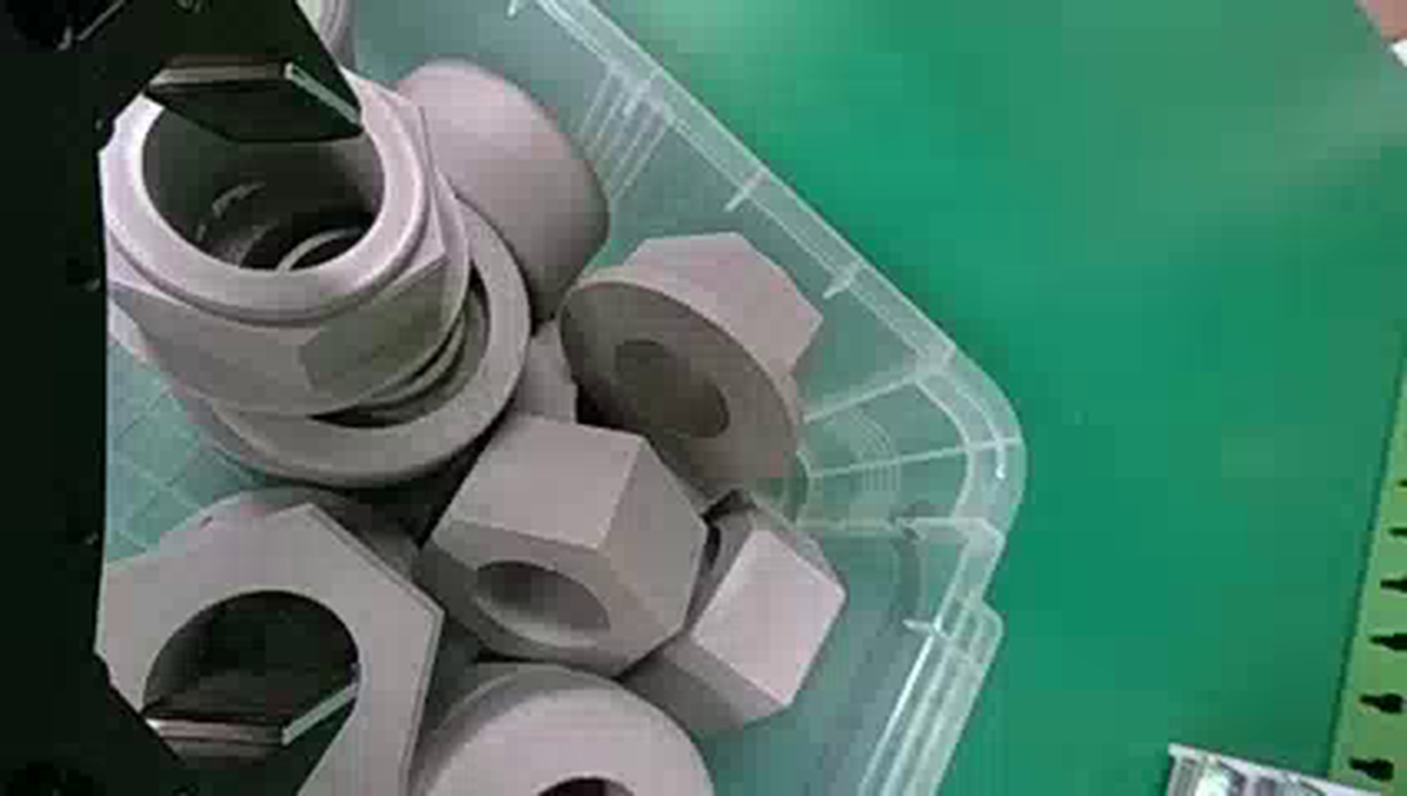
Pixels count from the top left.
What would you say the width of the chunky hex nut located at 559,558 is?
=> 3.4 in
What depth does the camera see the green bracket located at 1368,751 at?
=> 19.9 in
